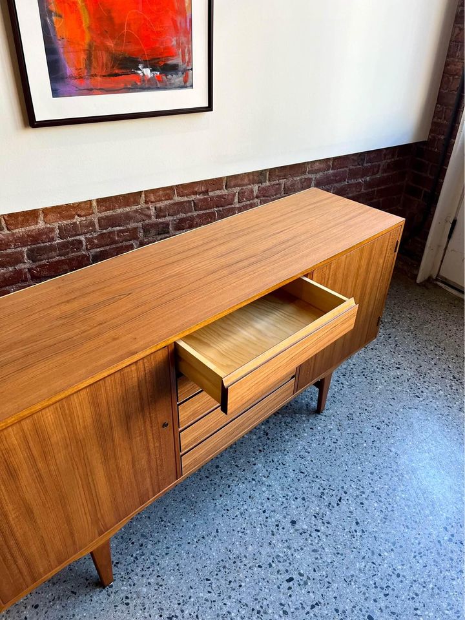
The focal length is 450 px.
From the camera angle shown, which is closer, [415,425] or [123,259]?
[123,259]

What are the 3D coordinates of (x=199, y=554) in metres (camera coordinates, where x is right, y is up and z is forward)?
(-0.10, -0.74, 1.37)

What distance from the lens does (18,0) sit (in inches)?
41.6

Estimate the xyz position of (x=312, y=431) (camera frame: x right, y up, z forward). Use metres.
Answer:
(0.31, -0.47, 1.75)

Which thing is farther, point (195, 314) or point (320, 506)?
point (320, 506)

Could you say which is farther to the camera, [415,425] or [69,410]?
[415,425]

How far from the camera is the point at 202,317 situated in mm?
1095

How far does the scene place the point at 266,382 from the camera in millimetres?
1078

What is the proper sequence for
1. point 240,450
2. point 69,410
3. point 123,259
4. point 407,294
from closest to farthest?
point 69,410
point 123,259
point 240,450
point 407,294

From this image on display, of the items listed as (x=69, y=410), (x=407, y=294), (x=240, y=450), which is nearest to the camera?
(x=69, y=410)

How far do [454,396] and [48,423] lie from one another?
1673 millimetres

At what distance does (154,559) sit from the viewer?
135cm

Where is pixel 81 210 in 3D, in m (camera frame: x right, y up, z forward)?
(-0.47, 0.31, 1.41)

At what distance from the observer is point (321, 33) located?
1.70 meters

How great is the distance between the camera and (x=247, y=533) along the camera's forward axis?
1.42m

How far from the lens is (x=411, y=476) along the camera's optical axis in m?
1.60

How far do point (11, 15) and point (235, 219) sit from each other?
2.77 ft

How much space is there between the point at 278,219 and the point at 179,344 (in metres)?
0.76

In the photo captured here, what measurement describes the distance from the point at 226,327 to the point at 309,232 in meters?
0.49

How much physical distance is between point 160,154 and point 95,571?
1.29 metres

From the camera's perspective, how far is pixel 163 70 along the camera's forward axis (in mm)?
1352

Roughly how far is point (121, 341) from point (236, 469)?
82 centimetres

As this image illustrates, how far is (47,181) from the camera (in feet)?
4.23
